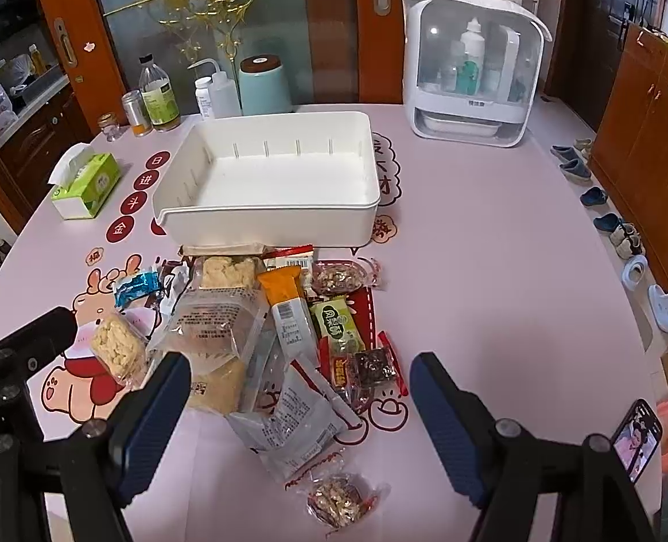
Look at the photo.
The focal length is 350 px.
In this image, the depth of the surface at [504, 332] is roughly 40.7 centimetres.
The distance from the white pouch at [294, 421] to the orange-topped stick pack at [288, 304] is 14.5 centimetres.
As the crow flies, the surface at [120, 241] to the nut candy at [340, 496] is 50.6 centimetres.
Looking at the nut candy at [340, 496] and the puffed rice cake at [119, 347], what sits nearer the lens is the nut candy.
